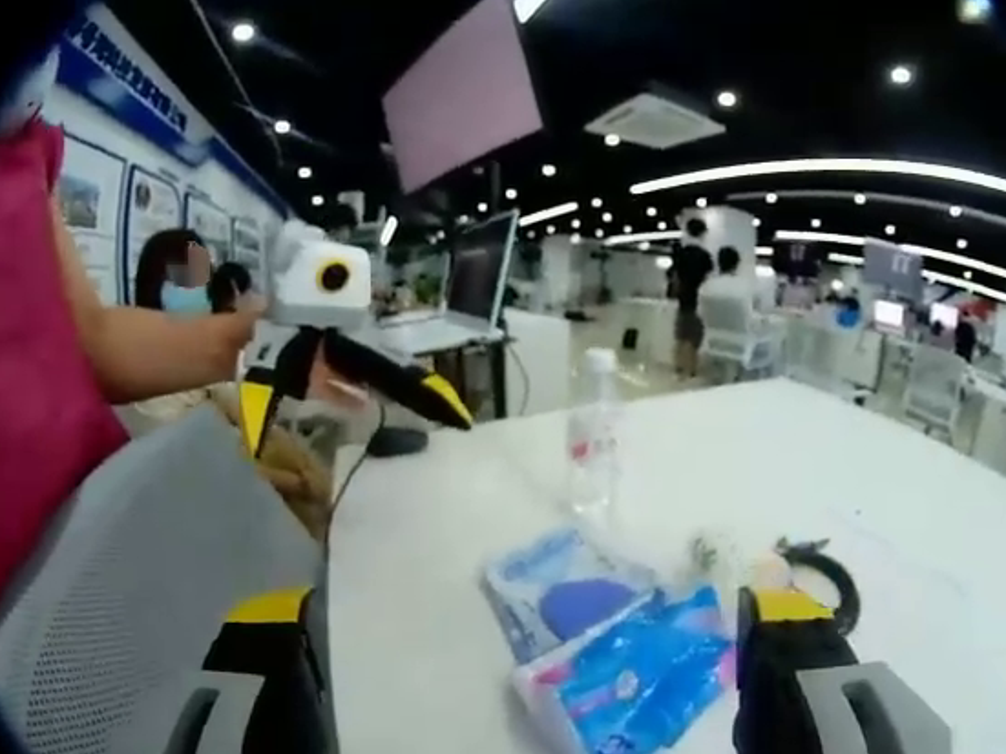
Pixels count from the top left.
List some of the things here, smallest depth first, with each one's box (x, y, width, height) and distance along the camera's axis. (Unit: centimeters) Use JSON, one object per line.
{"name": "white blue packet", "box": [484, 526, 173, 137], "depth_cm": 29.5}
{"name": "clear plastic bottle", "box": [568, 347, 53, 181], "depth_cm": 37.9}
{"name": "black computer mouse", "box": [367, 425, 62, 33], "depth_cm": 56.5}
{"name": "laptop", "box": [380, 212, 139, 144], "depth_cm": 79.7}
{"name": "white ceiling air conditioner", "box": [586, 91, 139, 59], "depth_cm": 238.6}
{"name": "white office chair", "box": [699, 296, 77, 78], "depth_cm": 264.3}

